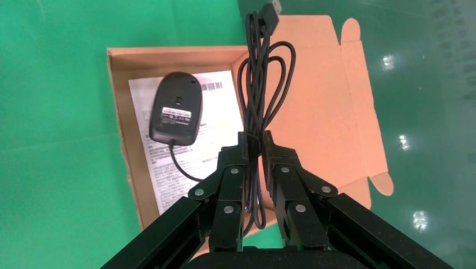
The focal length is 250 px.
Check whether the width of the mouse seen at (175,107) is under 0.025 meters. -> No.
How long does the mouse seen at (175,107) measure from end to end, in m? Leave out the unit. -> 0.096
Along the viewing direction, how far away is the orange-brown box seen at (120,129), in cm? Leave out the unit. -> 28.9
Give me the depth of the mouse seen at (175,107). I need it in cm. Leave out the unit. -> 30.3
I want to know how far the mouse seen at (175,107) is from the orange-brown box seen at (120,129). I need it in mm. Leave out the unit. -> 69
